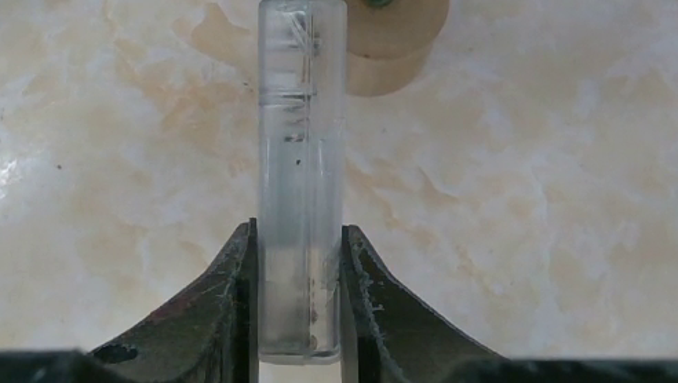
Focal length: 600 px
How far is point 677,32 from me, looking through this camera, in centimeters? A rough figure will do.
36 centimeters
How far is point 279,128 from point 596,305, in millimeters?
246 millimeters
